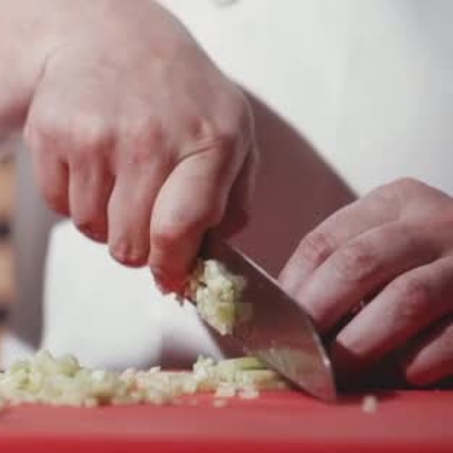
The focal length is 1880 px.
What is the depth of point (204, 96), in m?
0.912
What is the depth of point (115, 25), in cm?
93.5
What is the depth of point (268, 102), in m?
1.048
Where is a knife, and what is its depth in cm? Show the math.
Location: (276, 325)
Endpoints: (209, 233), (331, 401)
Size in the image = √((331 − 209)² + (401 − 233)²) = 208 px
Physical size ≈ 9.5 cm
Depth = focal length × physical size ÷ size in the image = 1880 × 9.5 ÷ 208 = 85.9 cm
